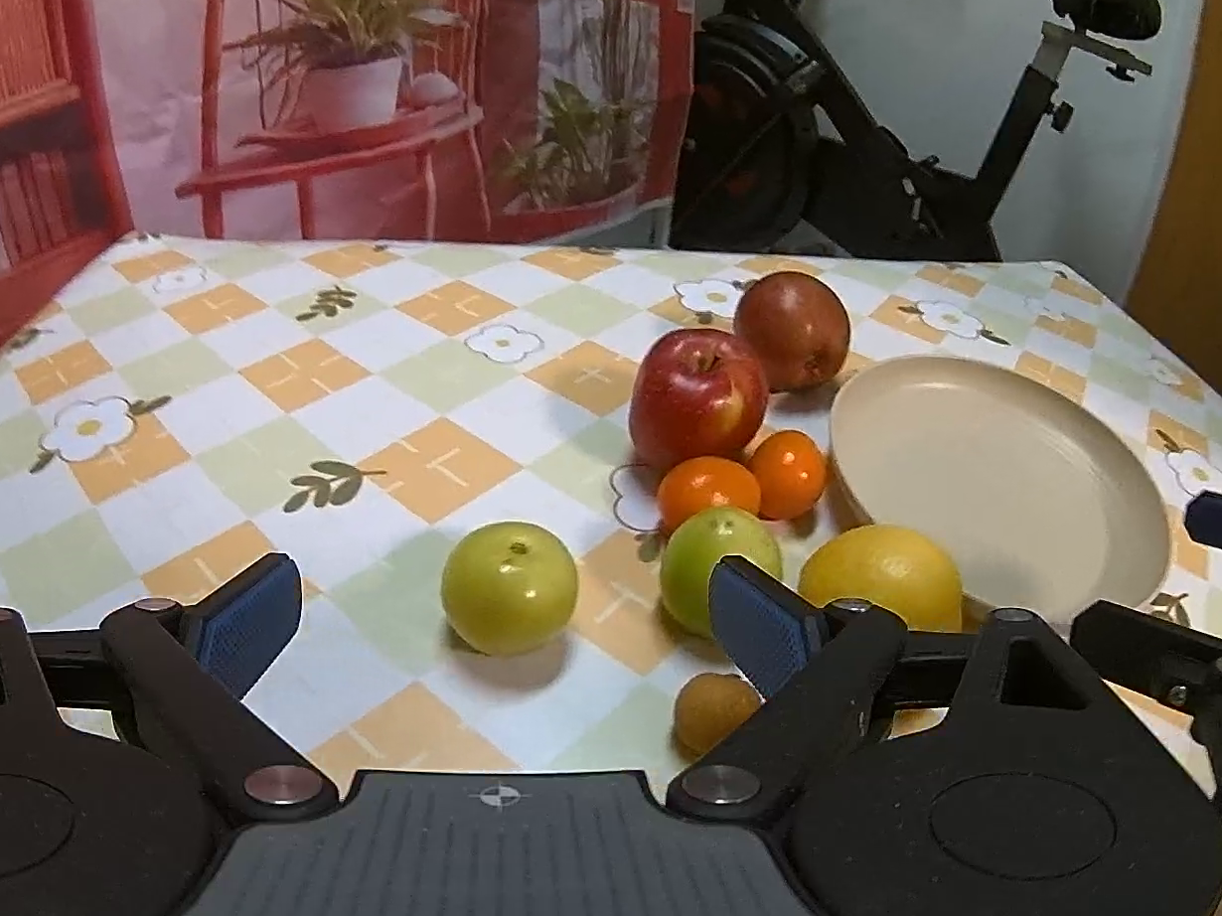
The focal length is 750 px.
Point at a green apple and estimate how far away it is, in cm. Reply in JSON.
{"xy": [508, 586], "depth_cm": 23.4}
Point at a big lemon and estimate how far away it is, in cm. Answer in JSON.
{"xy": [894, 568], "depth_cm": 21.5}
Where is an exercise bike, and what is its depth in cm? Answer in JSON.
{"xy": [756, 169], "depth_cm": 134.8}
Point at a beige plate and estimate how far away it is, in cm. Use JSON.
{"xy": [1049, 515], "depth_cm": 29.3}
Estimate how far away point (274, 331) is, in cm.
43.5
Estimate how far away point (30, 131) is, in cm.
60.2
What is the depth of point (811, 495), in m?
0.294
